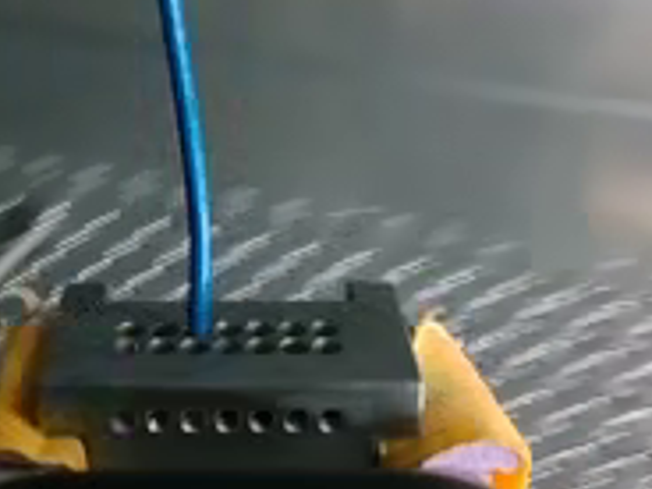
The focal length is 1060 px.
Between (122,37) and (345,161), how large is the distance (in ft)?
0.314

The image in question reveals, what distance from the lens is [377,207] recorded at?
0.406 meters

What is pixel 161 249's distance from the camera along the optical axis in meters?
0.416

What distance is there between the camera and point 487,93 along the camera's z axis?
0.391 meters

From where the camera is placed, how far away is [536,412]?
43.0 centimetres

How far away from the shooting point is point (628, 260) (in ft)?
1.339

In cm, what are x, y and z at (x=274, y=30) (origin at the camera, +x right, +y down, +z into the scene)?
(-1.9, -7.8, 38.7)

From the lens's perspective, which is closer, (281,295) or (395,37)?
(395,37)

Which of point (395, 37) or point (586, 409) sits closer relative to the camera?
point (395, 37)

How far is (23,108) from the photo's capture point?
401 mm

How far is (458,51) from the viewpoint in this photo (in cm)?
38.6

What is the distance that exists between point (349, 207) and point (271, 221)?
3.0 cm

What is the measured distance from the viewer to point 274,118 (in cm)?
39.8

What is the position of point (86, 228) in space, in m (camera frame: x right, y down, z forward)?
(-0.094, -0.006, 0.415)

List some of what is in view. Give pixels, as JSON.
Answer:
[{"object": "black connector", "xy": [235, 373]}]

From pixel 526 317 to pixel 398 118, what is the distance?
9.1 cm

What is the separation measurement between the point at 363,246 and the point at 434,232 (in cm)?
2.7

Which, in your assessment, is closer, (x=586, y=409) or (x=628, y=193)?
(x=628, y=193)
